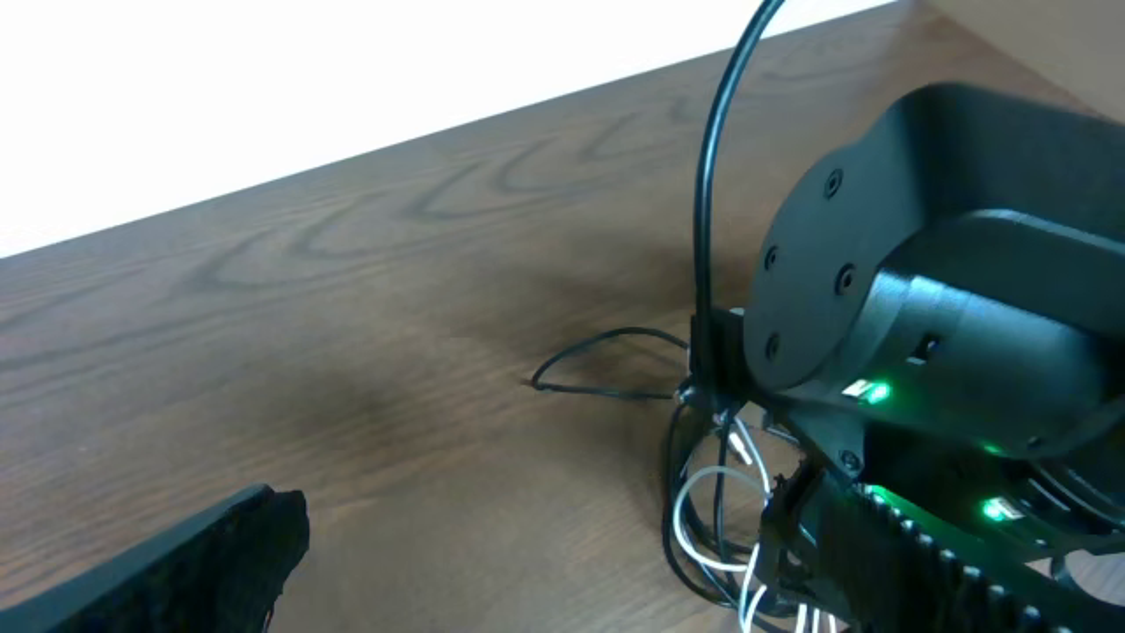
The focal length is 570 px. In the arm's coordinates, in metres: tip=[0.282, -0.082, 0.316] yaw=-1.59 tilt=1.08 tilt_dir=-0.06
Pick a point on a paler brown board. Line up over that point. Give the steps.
Paler brown board: at (287, 336)
Where the gripper would land: below the image
Offset right in the image ≈ -0.208 m
Offset up in the image ≈ 0.233 m
Image right, in the arm's axes = (cos(yaw), sin(yaw)) = (cos(-1.59), sin(-1.59)) = (-0.019, -1.000)
Image up, in the arm's axes = (-sin(yaw), cos(yaw)) = (1.000, -0.019)
Move = offset right * image right + offset up * image up = -0.208 * (-0.019, -1.000) + 0.233 * (1.000, -0.019) = (0.237, 0.204) m
New position = tip + move = (0.282, -0.082) + (0.237, 0.204) = (0.519, 0.122) m
Length of the move = sqrt(0.237^2 + 0.204^2) = 0.313 m
Lined up already (within 0.02 m)? 0.313 >= 0.02, so no
